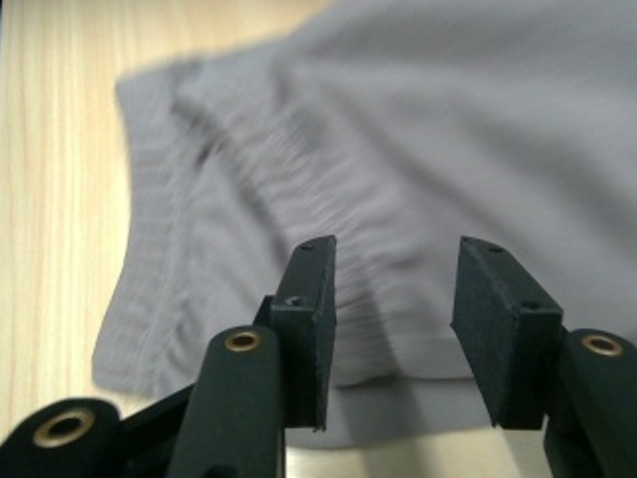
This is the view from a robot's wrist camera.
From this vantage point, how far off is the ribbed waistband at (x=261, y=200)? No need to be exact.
13 cm
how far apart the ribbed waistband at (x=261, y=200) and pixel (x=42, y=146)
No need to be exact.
10 cm
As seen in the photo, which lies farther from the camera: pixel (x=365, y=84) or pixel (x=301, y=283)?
Pixel (x=365, y=84)
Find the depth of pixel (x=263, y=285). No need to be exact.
12 cm
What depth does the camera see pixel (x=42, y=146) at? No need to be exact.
18 cm
